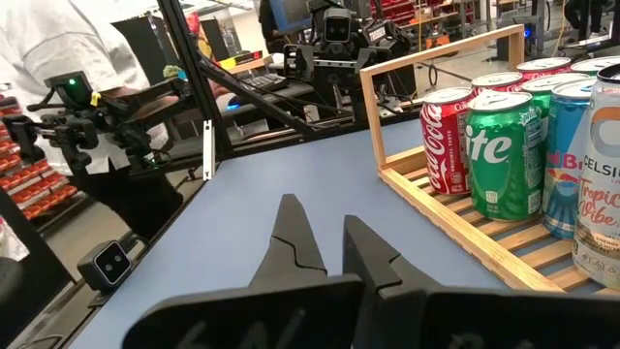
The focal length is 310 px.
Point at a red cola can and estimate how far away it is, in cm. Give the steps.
Pixel: (502, 81)
Edges: (472, 86), (520, 80)
Size in pixels = sqrt((520 - 472)**2 + (86 - 80)**2) = 48 px
True size ~ 5.5 cm
Distance from the camera = focal length * true size / size in pixels = 310 * 5.5 / 48 = 35.5 cm
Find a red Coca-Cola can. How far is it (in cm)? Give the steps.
Pixel: (444, 108)
Edges: (443, 193), (447, 88)
Size in pixels = sqrt((447 - 443)**2 + (193 - 88)**2) = 105 px
True size ~ 13.3 cm
Distance from the camera = focal length * true size / size in pixels = 310 * 13.3 / 105 = 39.3 cm
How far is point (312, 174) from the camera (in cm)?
62.0
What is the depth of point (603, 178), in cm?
20.7
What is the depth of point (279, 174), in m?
0.660
